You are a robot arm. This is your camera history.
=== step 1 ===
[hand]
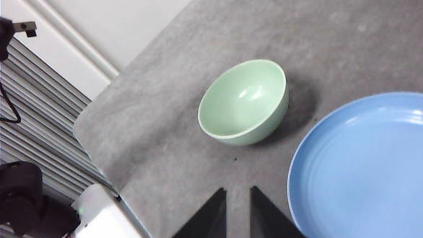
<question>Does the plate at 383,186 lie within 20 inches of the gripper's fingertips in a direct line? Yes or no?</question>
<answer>Yes.</answer>
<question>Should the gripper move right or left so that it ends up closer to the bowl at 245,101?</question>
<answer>Right.</answer>
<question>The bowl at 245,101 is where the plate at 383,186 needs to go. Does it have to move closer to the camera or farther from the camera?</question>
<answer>Farther.</answer>
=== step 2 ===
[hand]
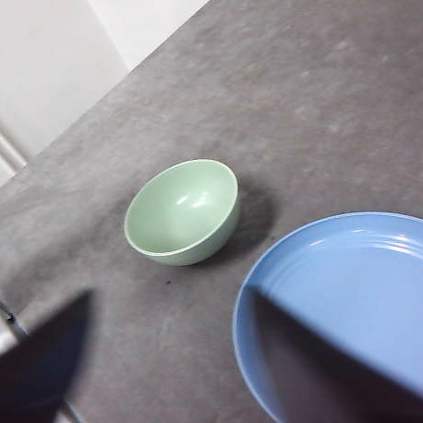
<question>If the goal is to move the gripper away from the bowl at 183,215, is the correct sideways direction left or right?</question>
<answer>Left.</answer>
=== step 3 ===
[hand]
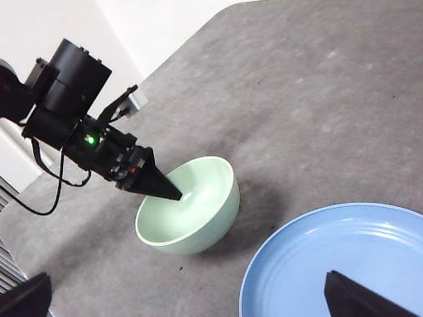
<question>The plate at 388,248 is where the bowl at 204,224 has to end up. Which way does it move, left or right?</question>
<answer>Right.</answer>
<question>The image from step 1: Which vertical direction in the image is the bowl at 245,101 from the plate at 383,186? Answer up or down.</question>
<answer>Up.</answer>
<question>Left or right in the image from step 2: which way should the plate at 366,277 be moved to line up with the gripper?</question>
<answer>Left.</answer>
